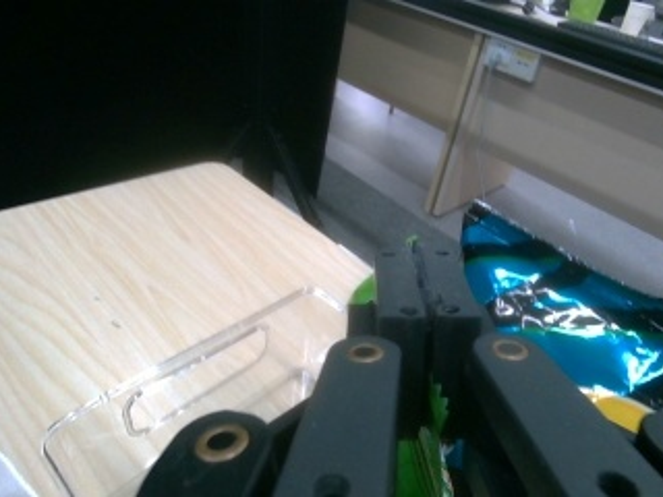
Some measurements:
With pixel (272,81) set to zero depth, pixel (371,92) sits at 0.4 metres.
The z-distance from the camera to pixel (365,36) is 1.6 metres.
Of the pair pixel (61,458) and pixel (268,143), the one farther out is pixel (268,143).
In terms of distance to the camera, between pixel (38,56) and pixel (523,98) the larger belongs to pixel (523,98).
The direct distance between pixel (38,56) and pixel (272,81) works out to 0.6 metres.
